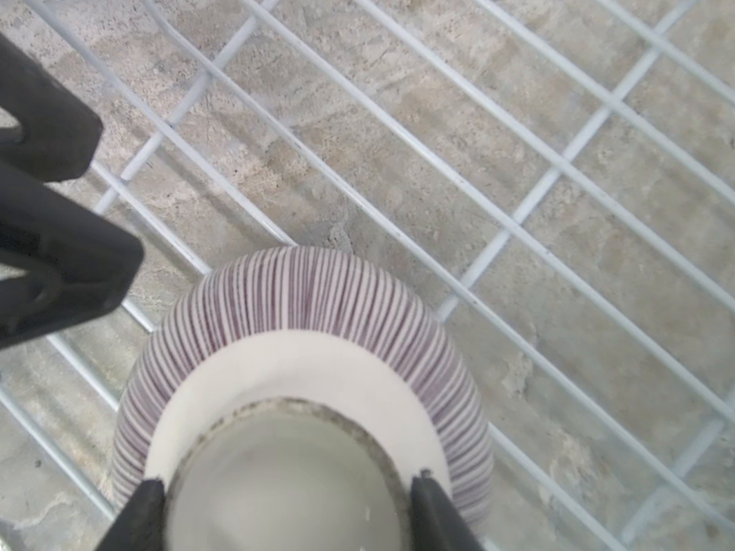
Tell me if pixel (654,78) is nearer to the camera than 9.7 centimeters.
No.
